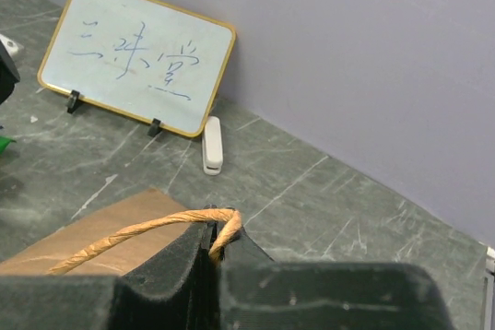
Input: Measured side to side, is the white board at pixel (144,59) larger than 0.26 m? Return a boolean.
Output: False
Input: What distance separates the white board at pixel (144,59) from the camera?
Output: 63 cm
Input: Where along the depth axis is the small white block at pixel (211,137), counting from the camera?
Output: 61 cm
